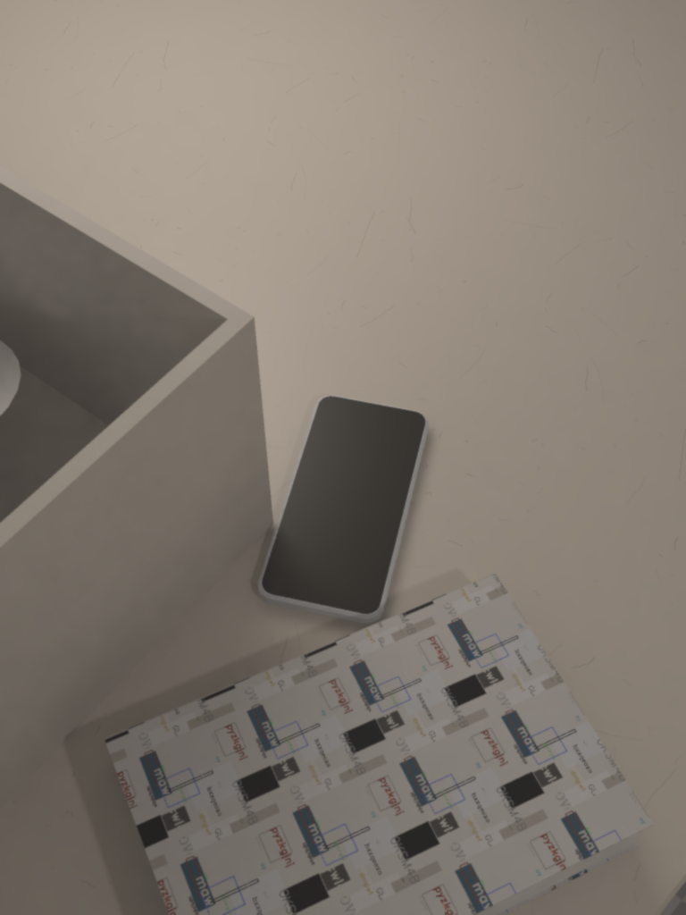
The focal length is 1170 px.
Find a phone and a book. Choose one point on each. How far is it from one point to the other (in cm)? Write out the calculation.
Phone: pixel (345, 509), depth ≈ 65.3 cm
Book: pixel (381, 776), depth ≈ 53.9 cm
Offset in the image plane ≈ 11.9 cm
Depth offset = 65.3 - 53.9 = 11.4 cm
Straight-line distance = √(offset in the image plane² + depth offset²) = √(11.9² + 11.4²) = 16.5 cm
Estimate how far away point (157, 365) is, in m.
0.596
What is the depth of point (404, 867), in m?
0.515
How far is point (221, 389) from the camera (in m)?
0.528
